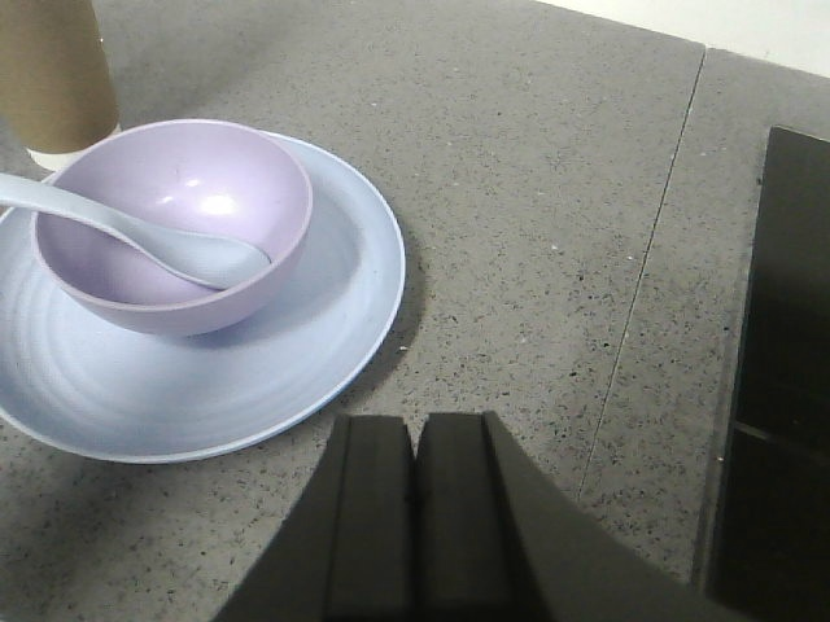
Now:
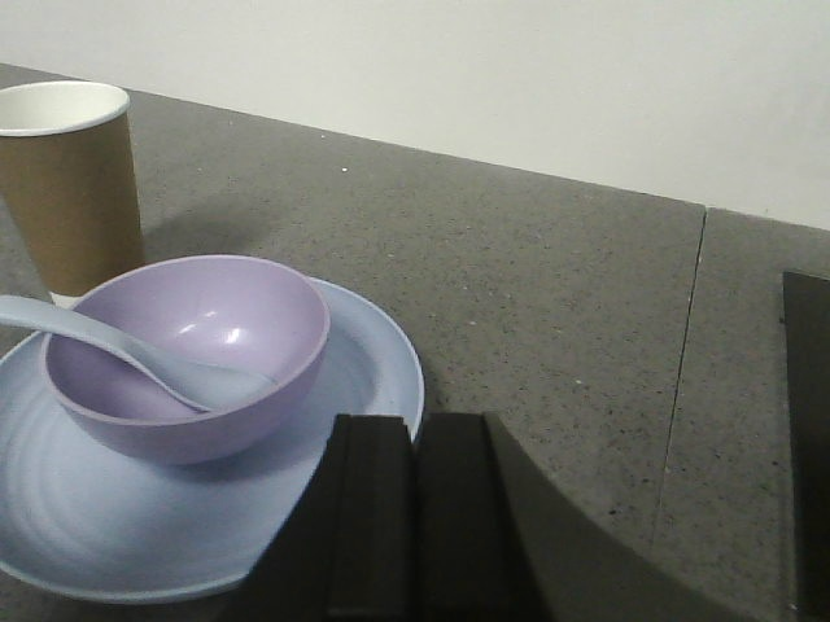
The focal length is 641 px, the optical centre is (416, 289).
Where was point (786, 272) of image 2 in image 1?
[774, 128]
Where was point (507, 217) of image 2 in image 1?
[497, 57]
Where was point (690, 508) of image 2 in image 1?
[642, 370]
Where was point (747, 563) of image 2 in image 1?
[686, 419]
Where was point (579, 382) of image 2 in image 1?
[554, 248]
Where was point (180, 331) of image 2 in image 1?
[165, 199]
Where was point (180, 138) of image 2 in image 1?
out of view
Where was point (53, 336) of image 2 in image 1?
[39, 214]
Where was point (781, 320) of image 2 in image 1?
[759, 181]
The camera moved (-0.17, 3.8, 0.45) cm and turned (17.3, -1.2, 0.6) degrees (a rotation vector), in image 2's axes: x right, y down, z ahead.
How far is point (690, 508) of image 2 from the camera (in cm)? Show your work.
In image 1: (642, 370)
Lens distortion: small
Corrected for the turn = (642, 370) rotated by (-17.3, 1.2, -0.6) degrees = (680, 580)
Parallax in y = 580 - 508 = 72 px
Pixels from centre = 580 - 289 = 291 px
Depth = (focal length × move down - pixels from centre × move ahead) / parallax = (641 × 3.8 - 291 × 0.45) / 72 = (2435.8 - 130.95) / 72 = 2304.85 / 72 = 32.0 cm
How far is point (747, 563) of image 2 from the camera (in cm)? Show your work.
In image 1: (686, 419)
Lens distortion: small
Corrected for the turn = (686, 419) rotated by (-17.3, 1.2, -0.6) degrees = (738, 640)
Parallax in y = 640 - 563 = 77 px
Pixels from centre = 640 - 289 = 351 px
Depth = (focal length × move down - pixels from centre × move ahead) / parallax = (641 × 3.8 - 351 × 0.45) / 77 = (2435.8 - 157.95) / 77 = 2277.85 / 77 = 29.6 cm
